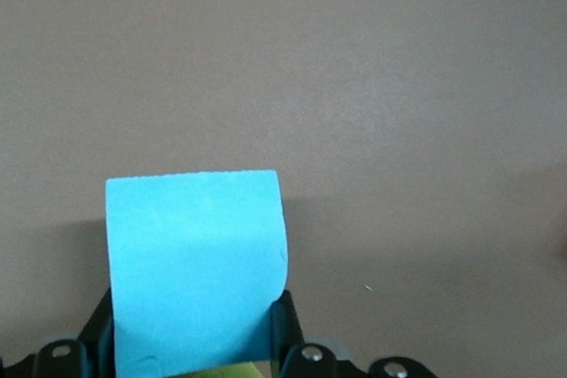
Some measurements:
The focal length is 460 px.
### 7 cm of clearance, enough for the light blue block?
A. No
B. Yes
B

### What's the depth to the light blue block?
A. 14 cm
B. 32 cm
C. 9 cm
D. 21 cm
A

